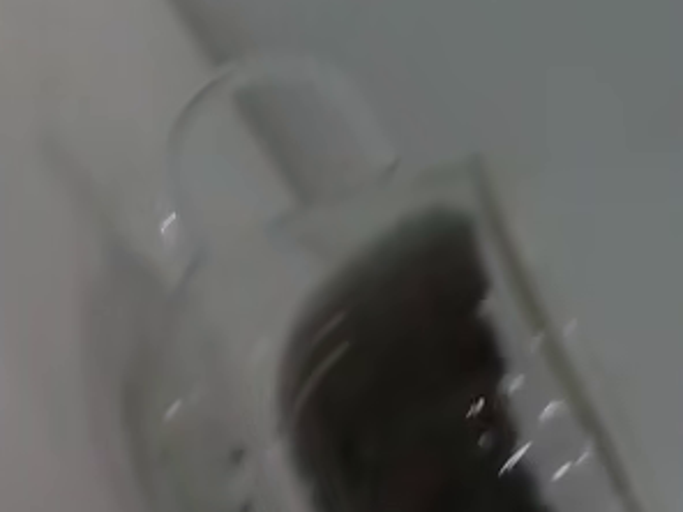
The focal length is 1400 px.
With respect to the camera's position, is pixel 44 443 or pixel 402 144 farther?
pixel 402 144

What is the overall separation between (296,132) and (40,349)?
26.7cm

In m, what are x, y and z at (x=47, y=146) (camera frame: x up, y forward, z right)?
(0.023, 0.303, -0.063)

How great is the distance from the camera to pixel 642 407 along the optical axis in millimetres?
589

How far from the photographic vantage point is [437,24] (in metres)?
0.49

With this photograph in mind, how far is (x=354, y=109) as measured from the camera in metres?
0.50

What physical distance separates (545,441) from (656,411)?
32.8 cm

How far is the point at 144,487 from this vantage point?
262 mm

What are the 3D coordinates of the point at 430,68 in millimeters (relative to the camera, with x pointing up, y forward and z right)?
(67, 499, 32)

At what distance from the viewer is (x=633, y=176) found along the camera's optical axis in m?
0.53

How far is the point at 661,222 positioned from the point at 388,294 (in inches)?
11.52

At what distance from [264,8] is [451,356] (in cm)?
24.2

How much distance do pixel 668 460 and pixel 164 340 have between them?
0.35 meters

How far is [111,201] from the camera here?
32.5 centimetres

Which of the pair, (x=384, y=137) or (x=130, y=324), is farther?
(x=384, y=137)

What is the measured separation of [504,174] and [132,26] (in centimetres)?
16.6

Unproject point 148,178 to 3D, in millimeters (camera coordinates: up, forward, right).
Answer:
(20, 360, -49)

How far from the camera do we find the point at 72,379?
0.26 meters

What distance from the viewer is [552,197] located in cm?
53.1

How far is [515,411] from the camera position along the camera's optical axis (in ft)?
0.91

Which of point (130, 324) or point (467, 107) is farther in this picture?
point (467, 107)
